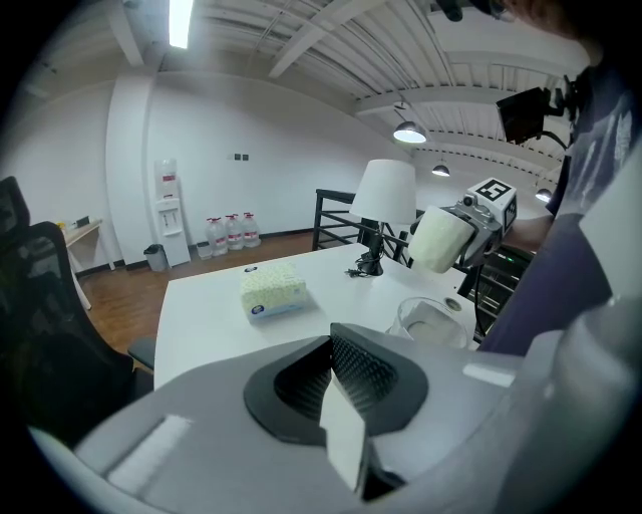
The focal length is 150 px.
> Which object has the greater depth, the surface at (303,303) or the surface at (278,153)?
the surface at (278,153)
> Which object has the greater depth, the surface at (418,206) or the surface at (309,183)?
the surface at (418,206)
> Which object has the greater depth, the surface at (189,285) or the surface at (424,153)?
the surface at (424,153)
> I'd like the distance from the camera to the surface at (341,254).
0.64 metres
